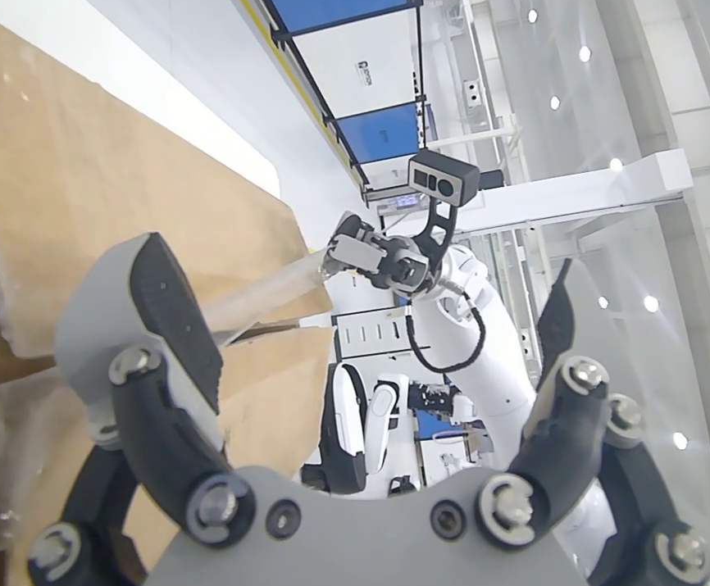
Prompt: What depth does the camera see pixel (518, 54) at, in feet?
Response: Approx. 20 ft

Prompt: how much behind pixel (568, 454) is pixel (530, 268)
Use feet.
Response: Approx. 22 ft

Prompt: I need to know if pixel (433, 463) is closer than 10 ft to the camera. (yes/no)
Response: No

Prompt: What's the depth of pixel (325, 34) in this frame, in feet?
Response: Approx. 9 ft

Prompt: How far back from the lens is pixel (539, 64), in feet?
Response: Approx. 20 ft

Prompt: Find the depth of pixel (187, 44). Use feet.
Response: Approx. 6 ft

